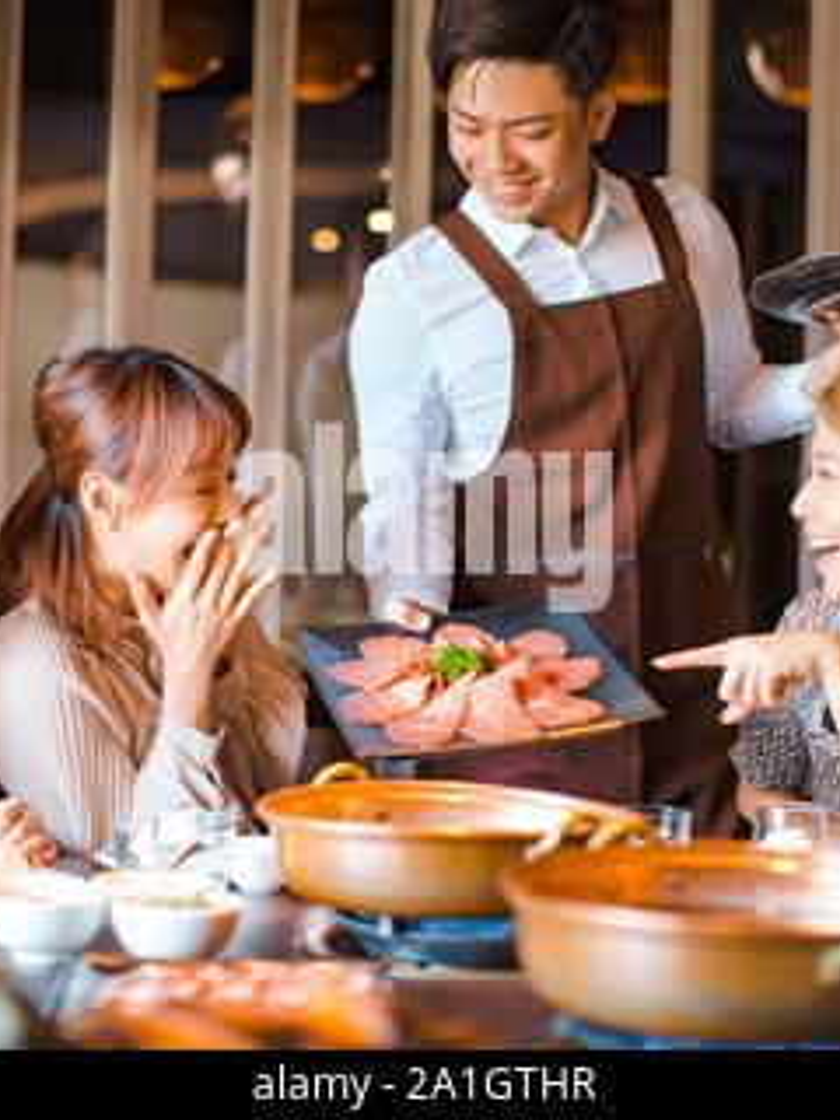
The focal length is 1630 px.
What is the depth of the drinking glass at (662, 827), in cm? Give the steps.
Edges: (638, 833), (694, 833)
Real size: about 5.7 cm
Size in pixels = 694 - 638 = 56 px
Depth = focal length * real size / size in pixels = 1630 * 5.7 / 56 = 165.9 cm
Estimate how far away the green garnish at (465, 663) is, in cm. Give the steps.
Edges: (434, 662), (490, 662)
Real size: about 7.7 cm
Size in pixels = 490 - 434 = 56 px
Depth = focal length * real size / size in pixels = 1630 * 7.7 / 56 = 224.1 cm
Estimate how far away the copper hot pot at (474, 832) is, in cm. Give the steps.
Edges: (264, 795), (605, 844)
Real size: about 26.5 cm
Size in pixels = sqrt((605 - 264)^2 + (844 - 795)^2) = 345 px
Depth = focal length * real size / size in pixels = 1630 * 26.5 / 345 = 125.2 cm
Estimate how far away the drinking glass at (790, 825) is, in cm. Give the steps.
Edges: (754, 825), (828, 825)
Real size: about 7.7 cm
Size in pixels = 828 - 754 = 74 px
Depth = focal length * real size / size in pixels = 1630 * 7.7 / 74 = 169.6 cm
